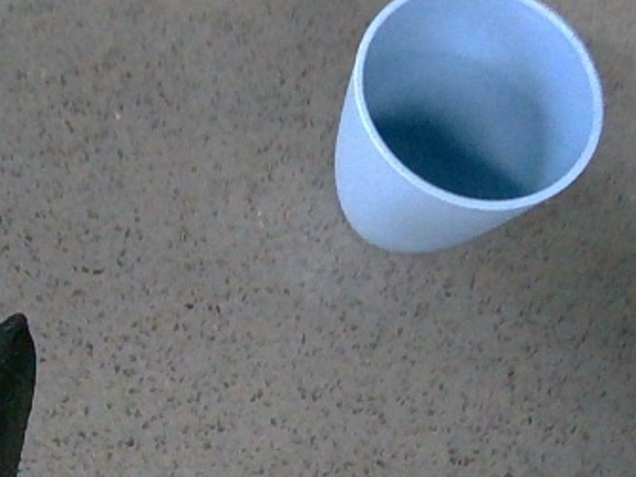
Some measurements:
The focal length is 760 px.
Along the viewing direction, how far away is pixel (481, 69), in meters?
around 0.281 m
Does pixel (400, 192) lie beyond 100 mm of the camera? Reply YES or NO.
YES
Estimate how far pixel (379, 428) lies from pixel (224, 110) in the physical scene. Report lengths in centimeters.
around 15.0 cm
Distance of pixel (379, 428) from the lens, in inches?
around 12.0 in
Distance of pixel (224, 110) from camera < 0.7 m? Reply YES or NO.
YES
